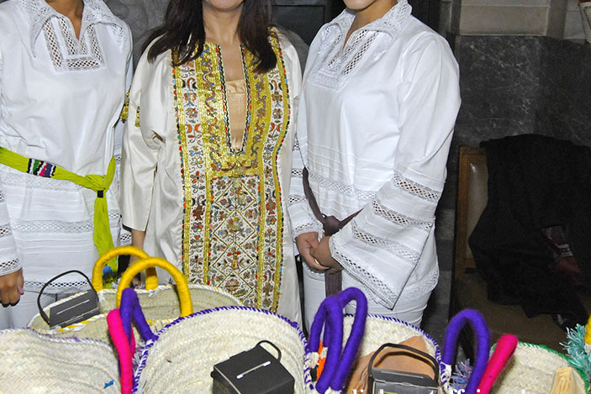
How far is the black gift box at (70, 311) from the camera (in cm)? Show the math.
Edge pixels: (48, 319), (99, 300)
Actual span ≈ 10.9 cm
Span in the image = √((99 - 48)² + (319 - 300)²) = 54 px
Focal length ≈ 700 px
Depth = focal length · actual span / span in the image = 700 · 10.9 / 54 = 141.3 cm
